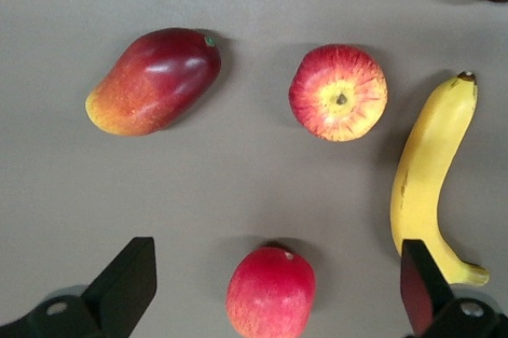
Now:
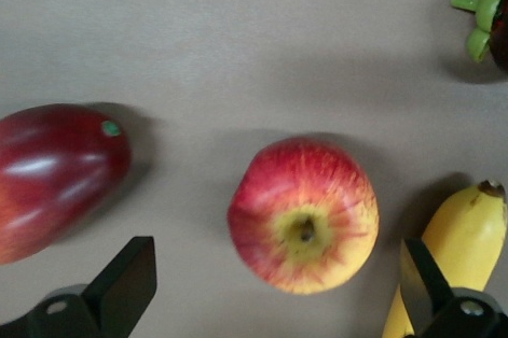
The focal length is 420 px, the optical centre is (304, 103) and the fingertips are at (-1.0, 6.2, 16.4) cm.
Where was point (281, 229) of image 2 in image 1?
[324, 97]
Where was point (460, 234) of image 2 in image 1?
[443, 105]
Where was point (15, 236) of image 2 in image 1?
[155, 111]
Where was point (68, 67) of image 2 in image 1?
[171, 5]
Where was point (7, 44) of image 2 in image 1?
out of view
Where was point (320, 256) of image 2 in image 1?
[350, 113]
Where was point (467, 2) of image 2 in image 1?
out of view
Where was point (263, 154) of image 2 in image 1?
[311, 52]
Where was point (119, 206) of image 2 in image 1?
[212, 100]
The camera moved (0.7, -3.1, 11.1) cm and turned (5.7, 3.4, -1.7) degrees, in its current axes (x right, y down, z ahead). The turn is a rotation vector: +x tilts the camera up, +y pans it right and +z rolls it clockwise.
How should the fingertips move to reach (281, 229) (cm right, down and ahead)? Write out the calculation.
Same point in image 1: (324, 97)
Lens distortion: small
Corrected for the turn = (324, 97) rotated by (-5.7, -3.4, 1.7) degrees = (299, 139)
Shift in y = 139 − 229 = -90 px
Pixels from centre = 139 − 103 = 36 px
Depth = (focal length × move down − pixels from centre × move ahead) ÷ shift = (420 × (-3.1) − 36 × 11.1) ÷ (-90) = (-1302 − 399.6) ÷ (-90) = -1701.6 ÷ (-90) = 18.9 cm
Right of the camera = (x − centre x) × depth ÷ focal length = (281 − 304) × 18.9 ÷ 420 = -1.0 cm
Down from the camera = (y − centre y) × depth ÷ focal length = (229 − 103) × 18.9 ÷ 420 = 5.7 cm
From the fingertips = (right, down, depth) − fingertips = (-1.0, 5.7, 18.9) − (-1.0, 6.2, 16.4) = (0.0, -0.5, 2.5) cm
Between the fingers? no
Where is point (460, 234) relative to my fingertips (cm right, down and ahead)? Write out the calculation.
Same point in image 1: (443, 105)
Lens distortion: small
Corrected for the turn = (443, 105) rotated by (-5.7, -3.4, 1.7) degrees = (416, 150)
Shift in y = 150 − 234 = -84 px
Pixels from centre = 150 − 103 = 47 px
Depth = (focal length × move down − pixels from centre × move ahead) ÷ shift = (420 × (-3.1) − 47 × 11.1) ÷ (-84) = (-1302 − 521.7) ÷ (-84) = -1823.7 ÷ (-84) = 21.7 cm
Right of the camera = (x − centre x) × depth ÷ focal length = (460 − 304) × 21.7 ÷ 420 = 8.1 cm
Down from the camera = (y − centre y) × depth ÷ focal length = (234 − 103) × 21.7 ÷ 420 = 6.8 cm
From the fingertips = (right, down, depth) − fingertips = (8.1, 6.8, 21.7) − (-1.0, 6.2, 16.4) = (9.1, 0.6, 5.3) cm
Between the fingers? no
